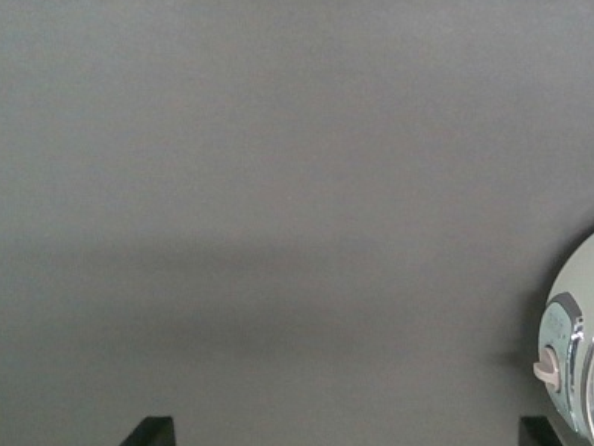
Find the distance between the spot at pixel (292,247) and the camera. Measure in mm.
578 mm

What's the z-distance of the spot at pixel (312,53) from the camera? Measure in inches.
21.1 in

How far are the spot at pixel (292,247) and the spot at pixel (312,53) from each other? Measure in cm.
18.3 cm

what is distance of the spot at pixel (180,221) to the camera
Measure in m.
0.588 m

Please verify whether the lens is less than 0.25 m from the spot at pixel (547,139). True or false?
false

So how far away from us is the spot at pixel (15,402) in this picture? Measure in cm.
65.9 cm

